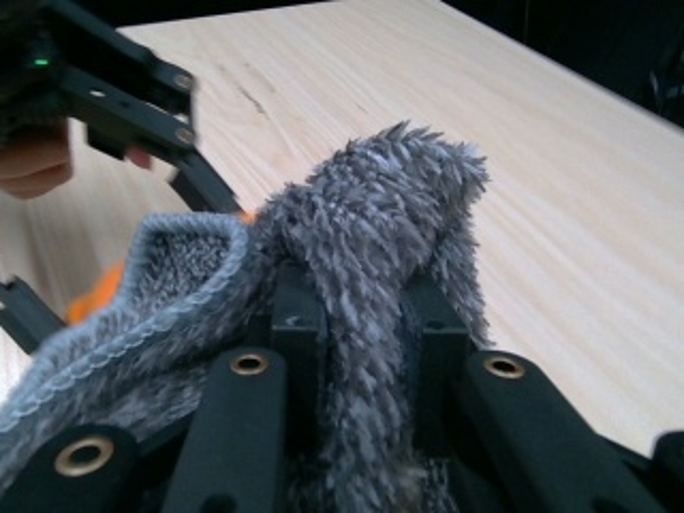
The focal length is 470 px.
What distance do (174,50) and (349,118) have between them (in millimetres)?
195

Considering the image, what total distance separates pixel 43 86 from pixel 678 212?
1.328 ft

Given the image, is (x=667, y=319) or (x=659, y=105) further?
(x=659, y=105)

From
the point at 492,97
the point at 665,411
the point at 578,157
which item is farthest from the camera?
the point at 492,97

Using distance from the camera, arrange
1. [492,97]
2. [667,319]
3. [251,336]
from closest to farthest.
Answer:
[251,336]
[667,319]
[492,97]

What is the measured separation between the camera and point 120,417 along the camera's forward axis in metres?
0.079

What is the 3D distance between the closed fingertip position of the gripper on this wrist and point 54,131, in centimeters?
14.2

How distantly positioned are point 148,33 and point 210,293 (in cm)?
46.9

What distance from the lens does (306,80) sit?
0.426 metres

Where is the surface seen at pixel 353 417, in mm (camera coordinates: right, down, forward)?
(2, 25, 73)

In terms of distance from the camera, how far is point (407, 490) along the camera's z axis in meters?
0.073

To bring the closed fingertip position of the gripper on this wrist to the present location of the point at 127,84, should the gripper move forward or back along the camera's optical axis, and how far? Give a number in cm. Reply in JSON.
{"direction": "forward", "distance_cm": 5.9}

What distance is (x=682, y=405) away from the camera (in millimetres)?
244

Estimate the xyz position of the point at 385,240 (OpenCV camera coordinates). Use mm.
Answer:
(8, -3, 83)

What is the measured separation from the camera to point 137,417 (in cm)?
7.9

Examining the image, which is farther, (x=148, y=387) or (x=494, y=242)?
(x=494, y=242)

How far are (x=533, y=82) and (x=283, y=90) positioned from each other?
0.255 metres

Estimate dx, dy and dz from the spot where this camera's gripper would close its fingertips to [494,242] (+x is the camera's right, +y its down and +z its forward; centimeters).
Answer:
(9.8, -1.5, 19.5)

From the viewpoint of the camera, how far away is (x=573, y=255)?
309 mm

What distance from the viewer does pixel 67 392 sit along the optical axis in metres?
0.076

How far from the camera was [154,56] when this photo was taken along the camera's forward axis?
0.170m

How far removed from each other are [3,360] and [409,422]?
21.3 centimetres

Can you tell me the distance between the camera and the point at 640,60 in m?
1.440

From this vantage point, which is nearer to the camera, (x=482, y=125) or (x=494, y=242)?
(x=494, y=242)

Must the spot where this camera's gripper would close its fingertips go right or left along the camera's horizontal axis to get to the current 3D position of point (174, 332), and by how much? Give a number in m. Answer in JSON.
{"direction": "left", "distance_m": 0.030}

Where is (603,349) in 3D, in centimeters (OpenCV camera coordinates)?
(14.0, 5.0, 26.1)
